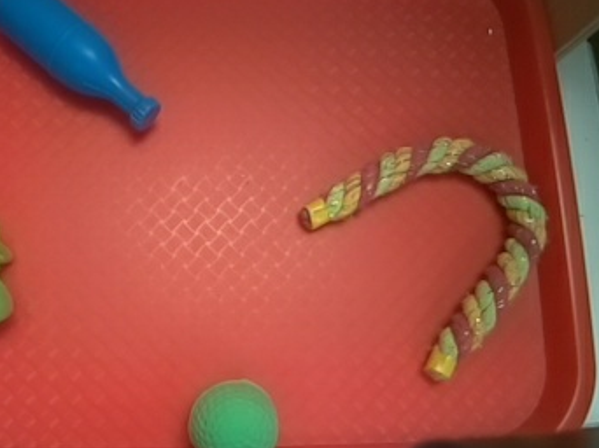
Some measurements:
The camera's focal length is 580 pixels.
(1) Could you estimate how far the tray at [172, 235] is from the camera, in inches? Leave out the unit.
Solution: 11.2
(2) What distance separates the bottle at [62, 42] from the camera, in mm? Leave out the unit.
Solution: 276
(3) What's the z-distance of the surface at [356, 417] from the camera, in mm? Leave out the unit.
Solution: 280
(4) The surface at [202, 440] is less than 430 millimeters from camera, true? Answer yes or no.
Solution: yes
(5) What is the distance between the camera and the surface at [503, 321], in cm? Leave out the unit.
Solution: 30.6
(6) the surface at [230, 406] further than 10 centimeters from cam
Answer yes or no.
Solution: yes
